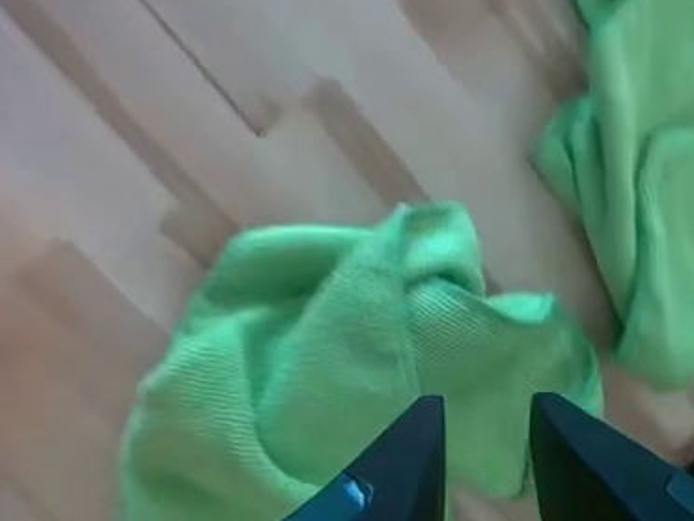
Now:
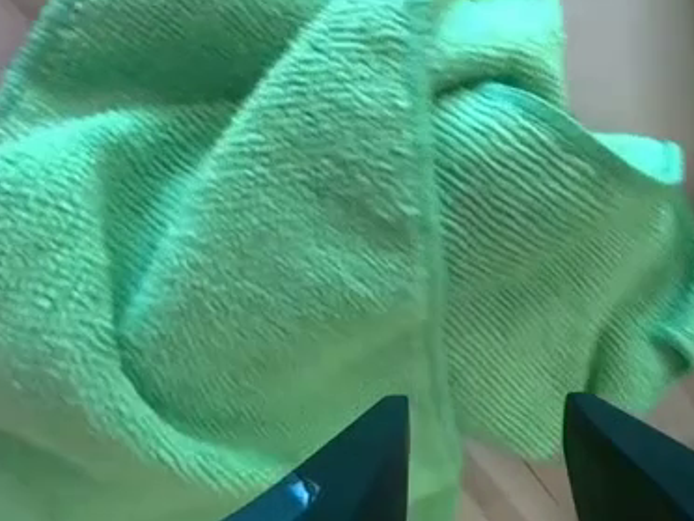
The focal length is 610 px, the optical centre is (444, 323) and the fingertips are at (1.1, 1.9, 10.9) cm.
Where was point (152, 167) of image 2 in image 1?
[267, 335]
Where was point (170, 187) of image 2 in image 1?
[277, 344]
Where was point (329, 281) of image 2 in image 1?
[357, 386]
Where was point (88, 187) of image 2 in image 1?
[239, 348]
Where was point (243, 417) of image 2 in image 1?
[319, 463]
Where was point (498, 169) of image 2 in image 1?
[440, 323]
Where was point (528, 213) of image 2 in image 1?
[461, 345]
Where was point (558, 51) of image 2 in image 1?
[473, 256]
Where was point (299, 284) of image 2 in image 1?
[342, 389]
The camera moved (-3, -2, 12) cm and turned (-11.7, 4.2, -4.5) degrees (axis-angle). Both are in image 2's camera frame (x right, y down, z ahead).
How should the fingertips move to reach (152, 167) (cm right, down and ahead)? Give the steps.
In image 1: (267, 335)
Lens distortion: small
Corrected for the turn = (267, 335) rotated by (11.7, -4.2, 4.5) degrees = (218, 191)
Parallax in x = 218 - 152 = 66 px
Pixels from centre = 218 - 444 = -226 px
Depth = (focal length · move right - pixels from centre · move ahead) / parallax = (610 · (-3) - (-226) · 12) / 66 = (-1830 - (-2712)) / 66 = 882 / 66 = 13.4 cm
Right of the camera = (x - centre x) · depth / focal length = (152 - 444) · 13.4 / 610 = -6.4 cm
Down from the camera = (y - centre y) · depth / focal length = (167 - 323) · 13.4 / 610 = -3.4 cm
Offset = (right, down, depth) - fingertips = (-6.4, -3.4, 13.4) - (1.1, 1.9, 10.9) = (-7.5, -5.3, 2.5) cm
Between the fingers? no
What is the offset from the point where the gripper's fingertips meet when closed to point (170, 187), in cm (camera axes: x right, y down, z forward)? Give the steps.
In image 1: (277, 344)
Lens distortion: small
Corrected for the turn = (277, 344) rotated by (11.7, -4.2, 4.5) degrees = (228, 202)
Parallax in x = 228 - 170 = 58 px
Pixels from centre = 228 - 444 = -216 px
Depth = (focal length · move right - pixels from centre · move ahead) / parallax = (610 · (-3) - (-216) · 12) / 58 = (-1830 - (-2592)) / 58 = 762 / 58 = 13.1 cm
Right of the camera = (x - centre x) · depth / focal length = (170 - 444) · 13.1 / 610 = -5.9 cm
Down from the camera = (y - centre y) · depth / focal length = (187 - 323) · 13.1 / 610 = -2.9 cm
Offset = (right, down, depth) - fingertips = (-5.9, -2.9, 13.1) - (1.1, 1.9, 10.9) = (-7.0, -4.8, 2.2) cm
Between the fingers? no
